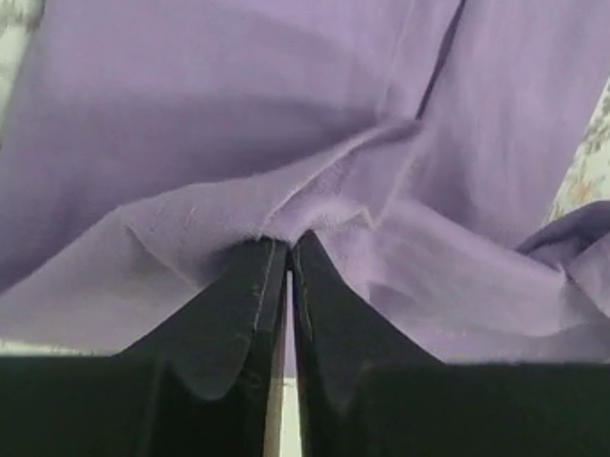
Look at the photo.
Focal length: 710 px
1. How far off is the spot at pixel (x=609, y=293) from whoever took this picture?
0.225 m.
2. the depth at the spot at pixel (x=372, y=99)?
0.253 m.
3. Give me the depth of the spot at pixel (x=194, y=344).
0.085 m.
4. I'm trying to tell which is farther from the camera, the spot at pixel (x=313, y=104) or the spot at pixel (x=566, y=180).
The spot at pixel (x=566, y=180).
5. If you measured straight from the spot at pixel (x=372, y=99) to the spot at pixel (x=609, y=293) with a ruler, what would you get?
0.101 m.
6. Tell me how far into the scene the spot at pixel (x=517, y=11) sits, measured from the camera.
0.269 m.
7. Tell me the distance between the spot at pixel (x=517, y=11) and the spot at pixel (x=566, y=180).
0.093 m.
8. How far does the spot at pixel (x=331, y=60) lie from the point of view of this shot?
0.240 m.
